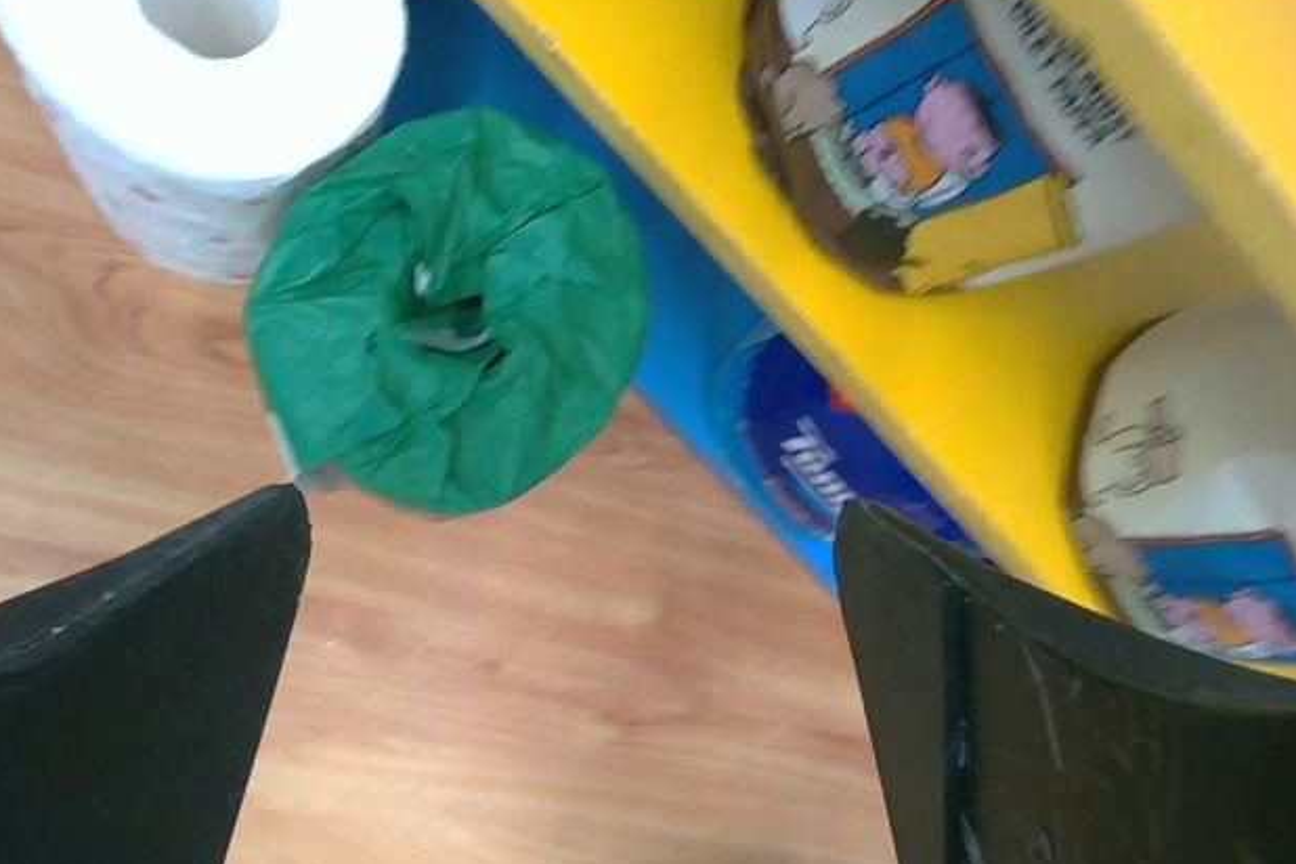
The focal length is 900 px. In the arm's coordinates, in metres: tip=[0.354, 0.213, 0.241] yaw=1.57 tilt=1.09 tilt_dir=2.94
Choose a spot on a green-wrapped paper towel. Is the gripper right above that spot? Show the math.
Green-wrapped paper towel: pixel (447, 334)
Going straight down, the gripper lands at: (395, 540)
Gap right in the image ≈ -0.001 m
Gap up in the image ≈ 0.057 m
Image right, in the arm's axes = (cos(yaw), sin(yaw)) = (cos(1.57), sin(1.57)) = (0.001, 1.000)
Image up, in the arm's axes = (-sin(yaw), cos(yaw)) = (-1.000, 0.001)
Move = gap right · image right + gap up · image up = -0.001 · (0.001, 1.000) + 0.057 · (-1.000, 0.001) = (-0.057, -0.001) m
Target = tip + move = (0.354, 0.213) + (-0.057, -0.001) = (0.297, 0.212) m
Distance to move = √((-0.057)² + (-0.001)²) = 0.057 m
Lined up (within 0.02 m)? 0.057 ≥ 0.02, so no
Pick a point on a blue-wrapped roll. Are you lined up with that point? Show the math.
Blue-wrapped roll: pixel (814, 460)
Going straight down, the gripper lands at: (395, 540)
Gap right in the image ≈ 0.143 m
Gap up in the image ≈ 0.029 m
Image right, in the arm's axes = (cos(yaw), sin(yaw)) = (cos(1.57), sin(1.57)) = (0.001, 1.000)
Image up, in the arm's axes = (-sin(yaw), cos(yaw)) = (-1.000, 0.001)
Move = gap right · image right + gap up · image up = 0.143 · (0.001, 1.000) + 0.029 · (-1.000, 0.001) = (-0.029, 0.143) m
Target = tip + move = (0.354, 0.213) + (-0.029, 0.143) = (0.325, 0.356) m
Distance to move = √((-0.029)² + 0.143²) = 0.146 m
Lined up (within 0.02 m)? 0.146 ≥ 0.02, so no
